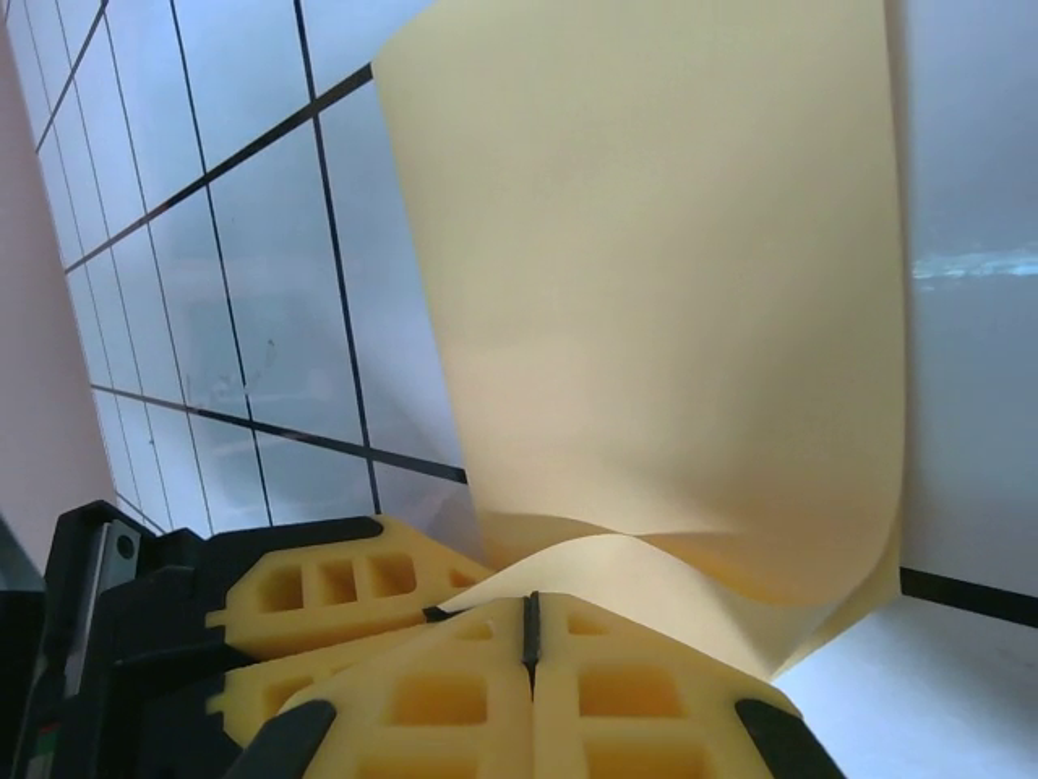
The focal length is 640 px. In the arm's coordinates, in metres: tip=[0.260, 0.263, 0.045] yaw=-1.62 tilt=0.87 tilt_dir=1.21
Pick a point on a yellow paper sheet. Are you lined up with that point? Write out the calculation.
Yellow paper sheet: at (651, 187)
Spot straight below the gripper: (670, 558)
Gap right in the picture ≈ -0.005 m
Gap up in the picture ≈ 0.064 m
Picture right, in the arm's axes = (cos(yaw), sin(yaw)) = (cos(-1.62), sin(-1.62)) = (-0.049, -0.999)
Picture up, in the arm's axes = (-sin(yaw), cos(yaw)) = (0.999, -0.049)
Move = gap right * picture right + gap up * picture up = -0.005 * (-0.049, -0.999) + 0.064 * (0.999, -0.049) = (0.064, 0.002) m
Target = tip + move = (0.260, 0.263) + (0.064, 0.002) = (0.324, 0.265) m
Length of the move = sqrt(0.064^2 + 0.002^2) = 0.064 m
Lined up (within 0.02 m)? 0.064 >= 0.02, so no
